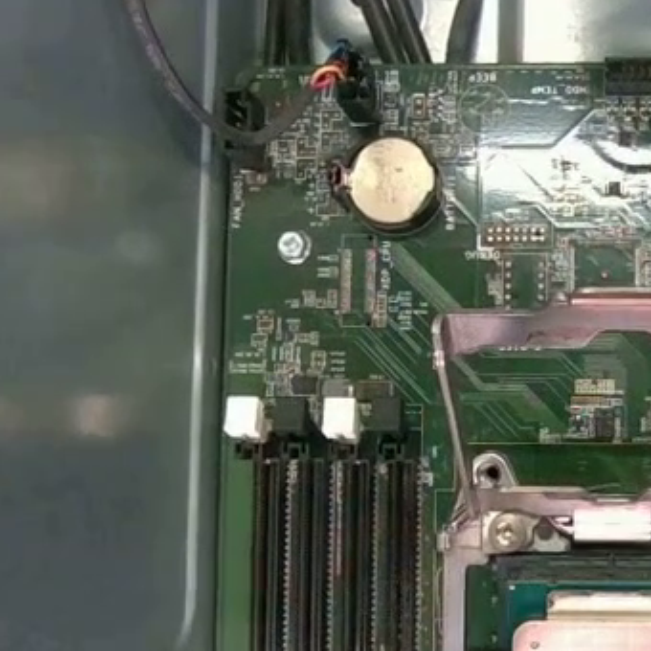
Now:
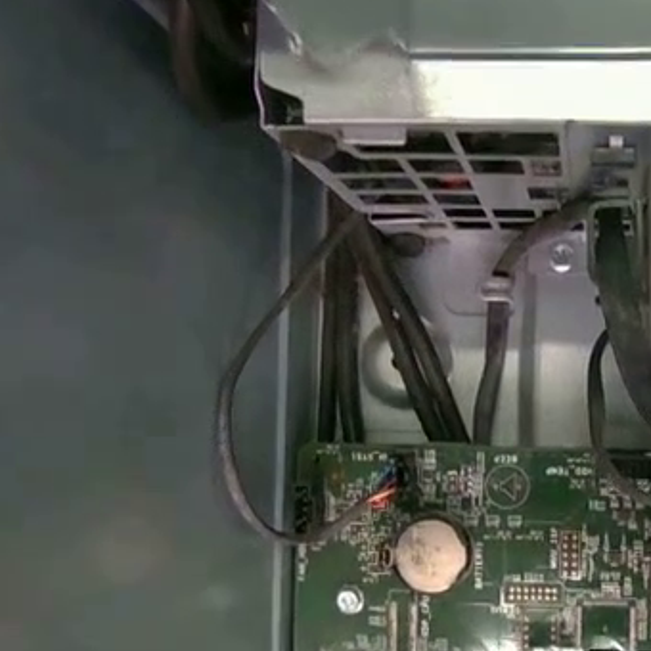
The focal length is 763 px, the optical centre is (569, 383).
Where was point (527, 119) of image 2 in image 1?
out of view
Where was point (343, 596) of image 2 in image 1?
[286, 240]
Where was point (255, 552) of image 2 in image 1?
[173, 150]
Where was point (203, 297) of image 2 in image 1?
out of view
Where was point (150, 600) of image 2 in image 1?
out of view
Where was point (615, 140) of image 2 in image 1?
out of view
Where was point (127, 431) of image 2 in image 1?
out of view
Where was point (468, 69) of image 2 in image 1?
out of view
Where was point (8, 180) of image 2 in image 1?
out of view
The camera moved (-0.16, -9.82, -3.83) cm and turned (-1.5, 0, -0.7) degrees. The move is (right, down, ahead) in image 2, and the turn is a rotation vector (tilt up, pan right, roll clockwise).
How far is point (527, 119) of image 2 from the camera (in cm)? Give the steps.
Same point in image 1: out of view, so can't triangulate
Estimated depth ≈ 13.7 cm
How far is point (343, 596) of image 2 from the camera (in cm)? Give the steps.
Same point in image 1: (286, 240)
Lens distortion: small
With the camera's turn undone = (286, 240) rotated by (1.5, 0, 0.7) degrees = (286, 216)
Parallax in y = 216 - 596 = -380 px
Pixels from centre = 216 - 383 = -167 px
Depth = (focal length · move down - pixels from centre · move ahead) / parallax = (763 · (-9.82) - (-167) · (-3.83)) / (-380) = (-7492.66 - 639.61) / (-380) = -8132.27 / (-380) = 21.4 cm
